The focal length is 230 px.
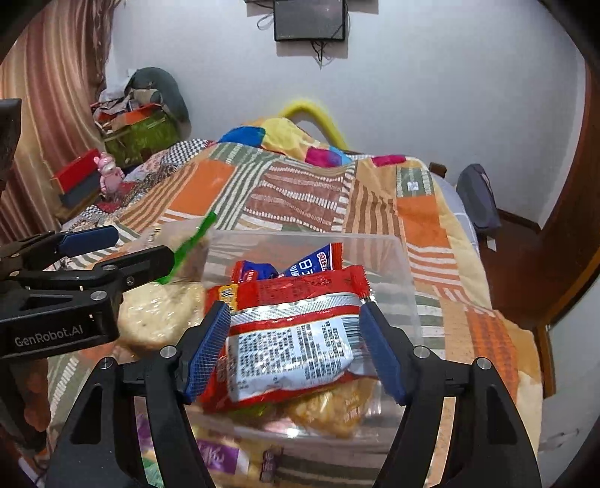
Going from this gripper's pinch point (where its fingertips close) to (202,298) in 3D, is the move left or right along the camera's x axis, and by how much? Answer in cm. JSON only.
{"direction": "left", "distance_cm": 6.9}

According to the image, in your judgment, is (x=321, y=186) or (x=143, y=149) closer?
(x=321, y=186)

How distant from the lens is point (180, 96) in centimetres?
121.5

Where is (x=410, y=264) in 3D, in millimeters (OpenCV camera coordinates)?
(186, 24, 336)

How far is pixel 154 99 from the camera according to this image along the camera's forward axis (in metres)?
1.118

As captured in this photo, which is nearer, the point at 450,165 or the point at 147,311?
the point at 147,311

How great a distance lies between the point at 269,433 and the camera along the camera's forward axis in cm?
9.2

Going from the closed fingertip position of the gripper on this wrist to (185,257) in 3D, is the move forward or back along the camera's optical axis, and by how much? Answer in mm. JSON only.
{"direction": "forward", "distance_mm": 35}

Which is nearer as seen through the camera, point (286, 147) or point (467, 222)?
point (467, 222)

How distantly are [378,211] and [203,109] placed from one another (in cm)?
149.5

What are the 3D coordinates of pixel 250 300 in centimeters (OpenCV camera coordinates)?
(-2.7, 3.3, 14.2)

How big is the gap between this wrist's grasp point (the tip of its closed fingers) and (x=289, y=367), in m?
0.032

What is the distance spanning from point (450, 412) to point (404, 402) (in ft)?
0.483

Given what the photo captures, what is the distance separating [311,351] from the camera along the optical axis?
11.3 cm

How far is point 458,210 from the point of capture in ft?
1.450

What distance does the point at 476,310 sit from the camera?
0.634 feet

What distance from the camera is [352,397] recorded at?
124 mm

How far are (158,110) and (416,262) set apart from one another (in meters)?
1.742

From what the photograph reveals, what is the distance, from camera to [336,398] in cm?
12.0

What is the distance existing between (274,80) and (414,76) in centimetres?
82.4

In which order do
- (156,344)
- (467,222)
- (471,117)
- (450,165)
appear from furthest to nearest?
(450,165), (471,117), (467,222), (156,344)

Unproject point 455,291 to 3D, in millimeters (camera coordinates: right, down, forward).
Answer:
(250, 65, 290)

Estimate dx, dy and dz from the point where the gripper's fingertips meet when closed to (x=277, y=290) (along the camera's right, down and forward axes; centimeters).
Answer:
(-1.1, -1.0, 1.7)

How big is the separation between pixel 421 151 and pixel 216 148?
48.69 inches

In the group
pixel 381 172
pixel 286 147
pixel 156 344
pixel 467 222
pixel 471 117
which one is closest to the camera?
pixel 156 344

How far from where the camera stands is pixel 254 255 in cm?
20.0

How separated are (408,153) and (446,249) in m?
1.166
